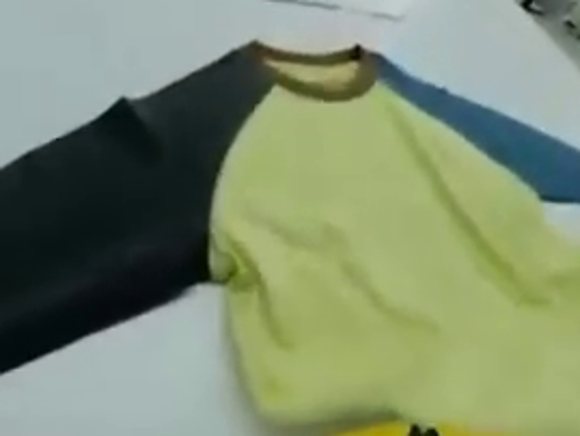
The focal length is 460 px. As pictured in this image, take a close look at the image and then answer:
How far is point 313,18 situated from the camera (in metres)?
0.486

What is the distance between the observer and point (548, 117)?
569 mm

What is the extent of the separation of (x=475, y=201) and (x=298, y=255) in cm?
17.8

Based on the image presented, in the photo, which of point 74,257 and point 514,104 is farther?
point 514,104

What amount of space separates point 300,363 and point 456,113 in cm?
34.2

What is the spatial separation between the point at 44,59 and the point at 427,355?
360 millimetres

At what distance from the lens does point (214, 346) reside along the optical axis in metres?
0.240

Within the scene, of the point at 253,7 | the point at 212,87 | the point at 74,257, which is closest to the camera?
the point at 74,257

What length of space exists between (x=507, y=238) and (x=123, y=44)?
0.365 meters

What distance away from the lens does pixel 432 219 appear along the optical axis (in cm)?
34.2

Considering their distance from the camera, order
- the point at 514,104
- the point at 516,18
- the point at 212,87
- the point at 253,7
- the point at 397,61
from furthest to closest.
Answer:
the point at 516,18 > the point at 514,104 > the point at 397,61 > the point at 253,7 > the point at 212,87

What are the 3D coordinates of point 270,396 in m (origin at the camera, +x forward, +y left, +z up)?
(0.226, 0.014, -0.091)

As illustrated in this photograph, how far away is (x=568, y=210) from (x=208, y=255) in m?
0.401

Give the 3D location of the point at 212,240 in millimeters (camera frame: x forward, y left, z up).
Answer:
(264, 46, -13)

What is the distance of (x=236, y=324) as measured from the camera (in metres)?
0.247

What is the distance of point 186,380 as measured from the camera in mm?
223

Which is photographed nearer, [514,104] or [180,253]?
[180,253]

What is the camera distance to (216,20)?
1.377 ft

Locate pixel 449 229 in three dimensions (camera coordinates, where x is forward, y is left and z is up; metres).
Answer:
(0.341, -0.124, -0.009)

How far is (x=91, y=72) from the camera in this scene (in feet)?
1.069

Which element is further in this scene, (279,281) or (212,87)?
(212,87)

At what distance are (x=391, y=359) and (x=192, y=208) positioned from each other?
0.150 metres

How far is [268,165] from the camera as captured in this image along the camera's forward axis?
1.063 feet
